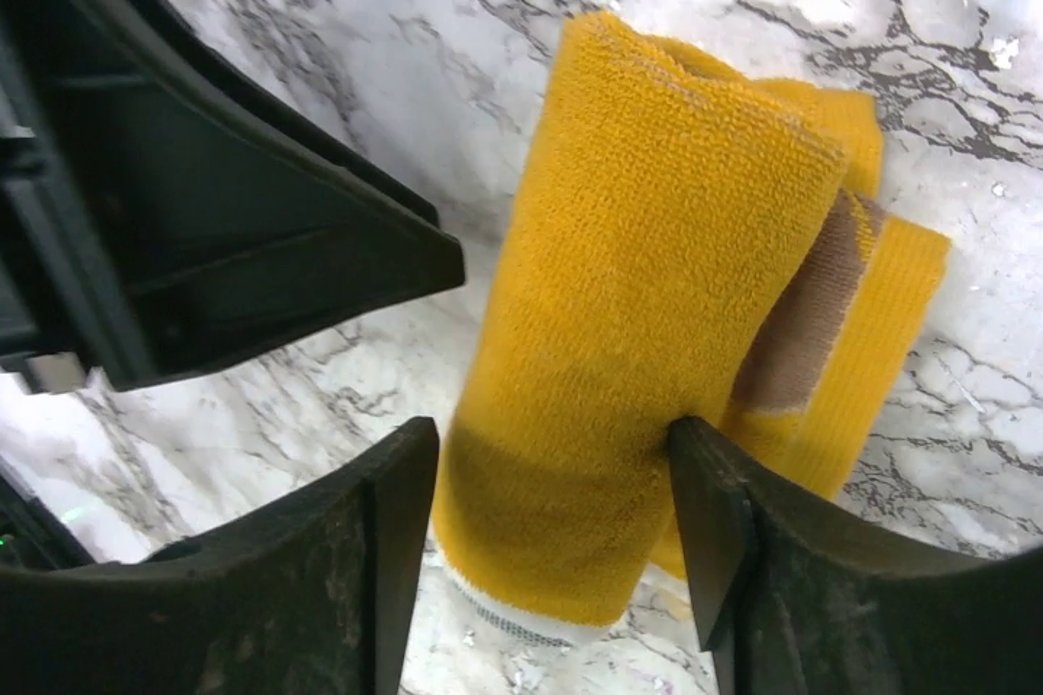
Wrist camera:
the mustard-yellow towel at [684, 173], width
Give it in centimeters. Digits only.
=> 5.7
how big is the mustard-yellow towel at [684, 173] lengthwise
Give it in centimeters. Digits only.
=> 13.4
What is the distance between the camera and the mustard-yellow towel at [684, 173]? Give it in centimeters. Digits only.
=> 11.6
